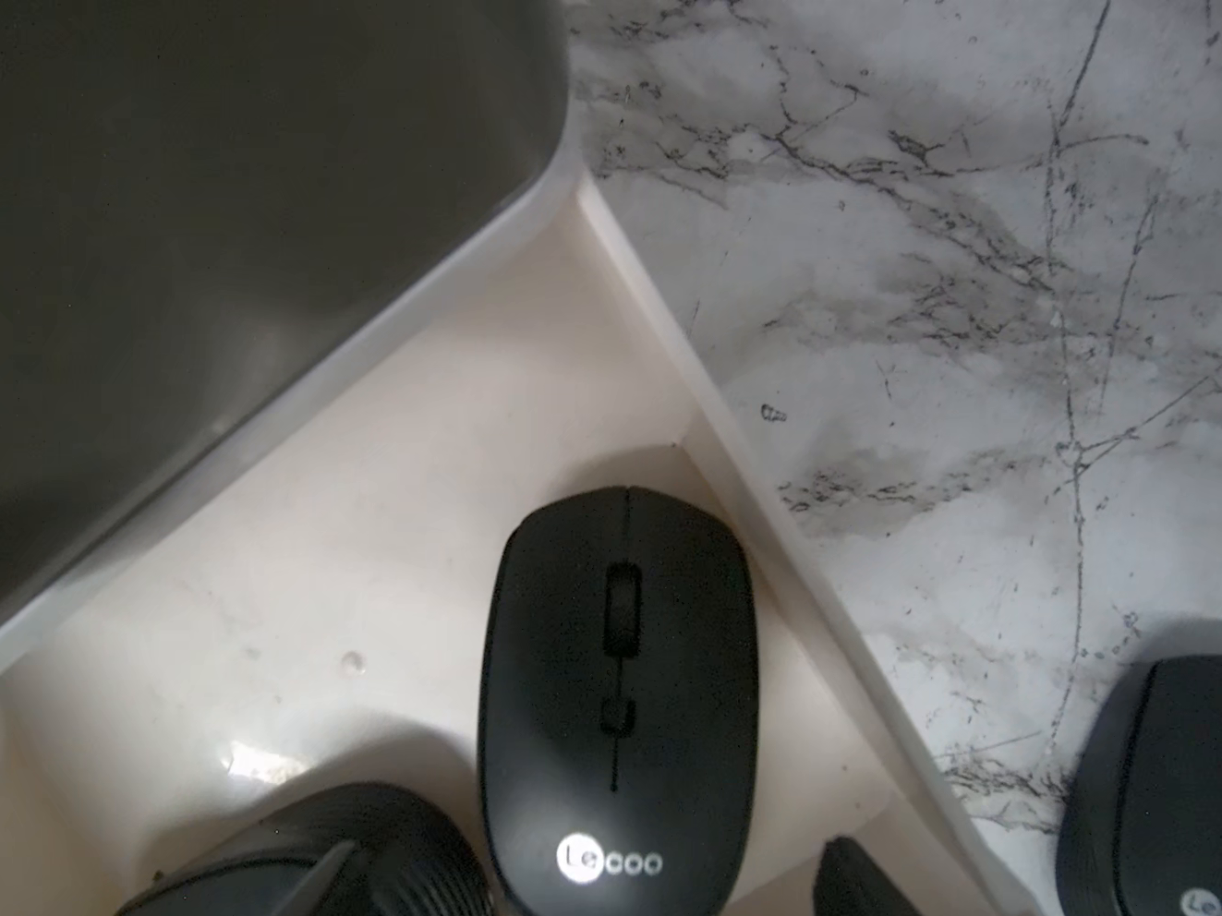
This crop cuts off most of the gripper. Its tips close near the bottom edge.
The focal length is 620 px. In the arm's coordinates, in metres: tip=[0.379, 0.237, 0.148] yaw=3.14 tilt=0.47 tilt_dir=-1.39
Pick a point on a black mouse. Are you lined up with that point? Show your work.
Black mouse: pixel (619, 679)
Where the gripper would land: (599, 820)
Offset right in the image ~ 0.003 m
Offset up in the image ~ 0.025 m
Image right, in the arm's axes = (cos(yaw), sin(yaw)) = (cos(3.14), sin(3.14)) = (-1.000, 0.002)
Image up, in the arm's axes = (-sin(yaw), cos(yaw)) = (-0.002, -1.000)
Move = offset right * image right + offset up * image up = 0.003 * (-1.000, 0.002) + 0.025 * (-0.002, -1.000) = (-0.003, -0.025) m
Goal = tip + move = (0.379, 0.237) + (-0.003, -0.025) = (0.376, 0.212) m
Distance to move = sqrt((-0.003)**2 + (-0.025)**2) = 0.025 m
Lined up (within 0.02 m)? 0.025 >= 0.02, so no
